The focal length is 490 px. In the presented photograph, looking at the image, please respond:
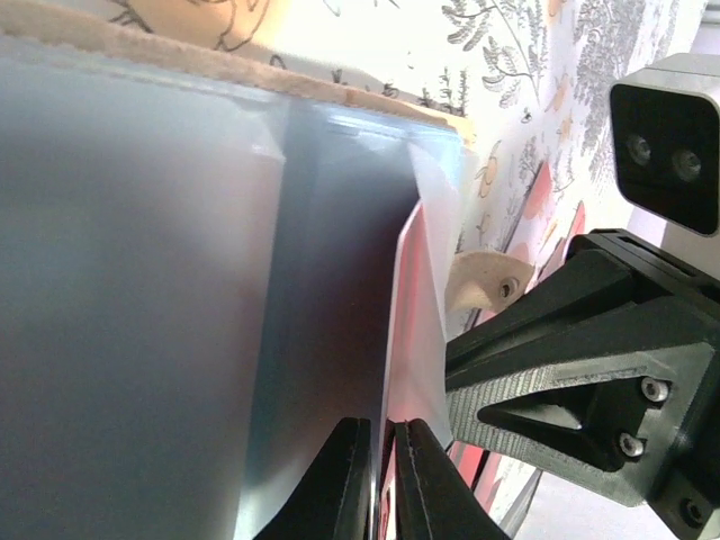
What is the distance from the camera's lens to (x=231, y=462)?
8.9 centimetres

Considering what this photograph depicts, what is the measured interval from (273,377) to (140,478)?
0.03m

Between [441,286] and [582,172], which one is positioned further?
[582,172]

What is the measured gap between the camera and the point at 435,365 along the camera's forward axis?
0.13m

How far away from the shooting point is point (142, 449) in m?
0.07

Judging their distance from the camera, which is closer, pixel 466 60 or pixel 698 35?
pixel 466 60

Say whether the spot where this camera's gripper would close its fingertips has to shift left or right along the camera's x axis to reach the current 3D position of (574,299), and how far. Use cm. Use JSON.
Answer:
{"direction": "right", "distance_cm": 6.1}

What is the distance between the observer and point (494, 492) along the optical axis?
41.4 cm

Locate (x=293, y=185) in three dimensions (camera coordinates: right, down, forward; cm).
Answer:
(-1.1, -1.4, 7.9)

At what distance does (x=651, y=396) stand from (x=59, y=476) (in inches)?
5.48

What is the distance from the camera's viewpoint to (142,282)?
62 mm

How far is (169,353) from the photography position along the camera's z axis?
6.9 centimetres

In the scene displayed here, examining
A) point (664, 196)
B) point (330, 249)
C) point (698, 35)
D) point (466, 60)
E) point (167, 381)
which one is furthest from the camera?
point (698, 35)

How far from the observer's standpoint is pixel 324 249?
0.298ft

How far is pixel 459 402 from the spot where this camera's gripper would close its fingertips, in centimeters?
4.7

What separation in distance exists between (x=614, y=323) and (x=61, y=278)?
13.4 cm

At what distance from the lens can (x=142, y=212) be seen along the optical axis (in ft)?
0.19

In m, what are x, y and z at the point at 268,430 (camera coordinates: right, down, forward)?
(-0.018, 0.031, 0.094)

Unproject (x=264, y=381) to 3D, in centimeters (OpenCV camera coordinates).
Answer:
(-1.7, 2.0, 8.9)

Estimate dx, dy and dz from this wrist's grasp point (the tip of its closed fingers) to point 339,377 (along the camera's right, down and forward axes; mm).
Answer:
(-9, -11, 10)

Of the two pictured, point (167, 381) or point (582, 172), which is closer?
point (167, 381)

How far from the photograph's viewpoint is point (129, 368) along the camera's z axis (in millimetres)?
64

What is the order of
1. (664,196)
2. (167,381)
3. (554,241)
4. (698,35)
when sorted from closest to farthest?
(167,381) < (664,196) < (554,241) < (698,35)

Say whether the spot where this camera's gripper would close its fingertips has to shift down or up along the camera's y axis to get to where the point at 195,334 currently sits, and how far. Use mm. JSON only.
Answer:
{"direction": "up", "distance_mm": 25}

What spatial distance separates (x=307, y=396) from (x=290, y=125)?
55mm

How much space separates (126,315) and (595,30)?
0.23 m

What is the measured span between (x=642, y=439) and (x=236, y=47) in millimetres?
147
